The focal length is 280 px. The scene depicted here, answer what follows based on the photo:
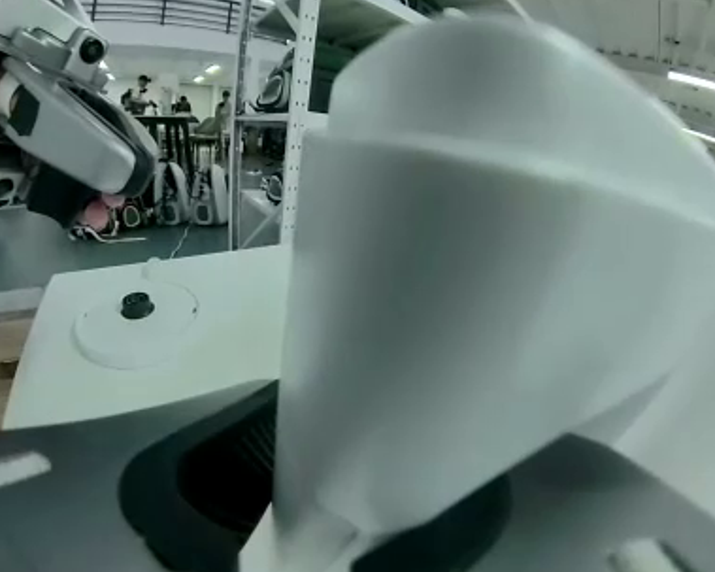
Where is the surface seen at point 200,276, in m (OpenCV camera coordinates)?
(-0.237, -0.010, 0.396)

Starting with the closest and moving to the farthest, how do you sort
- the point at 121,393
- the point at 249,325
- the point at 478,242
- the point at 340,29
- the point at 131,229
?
the point at 478,242 → the point at 121,393 → the point at 249,325 → the point at 340,29 → the point at 131,229

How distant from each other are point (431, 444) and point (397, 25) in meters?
1.224

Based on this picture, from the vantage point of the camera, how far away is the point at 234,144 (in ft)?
3.600

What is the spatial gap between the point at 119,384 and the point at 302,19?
86.9cm

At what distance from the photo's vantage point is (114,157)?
9.1cm

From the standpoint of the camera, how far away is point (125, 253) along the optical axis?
1.244 meters

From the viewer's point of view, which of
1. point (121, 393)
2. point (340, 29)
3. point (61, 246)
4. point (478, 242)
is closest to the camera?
point (478, 242)

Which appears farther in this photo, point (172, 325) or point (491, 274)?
point (172, 325)

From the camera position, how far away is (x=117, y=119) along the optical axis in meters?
0.114

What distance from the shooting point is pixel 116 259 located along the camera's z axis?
1.185 metres

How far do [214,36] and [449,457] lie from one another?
7427mm

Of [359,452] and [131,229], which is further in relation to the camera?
[131,229]

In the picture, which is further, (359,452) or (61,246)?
(61,246)

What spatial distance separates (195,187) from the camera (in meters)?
1.634

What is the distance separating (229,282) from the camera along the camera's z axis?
40.1cm

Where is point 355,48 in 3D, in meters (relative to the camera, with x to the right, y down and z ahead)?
(0.021, -1.201, 1.161)

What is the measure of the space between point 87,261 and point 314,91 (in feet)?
4.613

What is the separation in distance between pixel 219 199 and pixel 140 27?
19.093ft

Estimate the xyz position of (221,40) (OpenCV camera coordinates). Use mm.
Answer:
(-2862, -5280, 4389)

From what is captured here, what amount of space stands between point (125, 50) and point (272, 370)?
23.697ft

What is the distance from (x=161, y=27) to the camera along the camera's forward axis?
353.4cm

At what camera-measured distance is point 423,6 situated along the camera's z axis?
2.832 ft
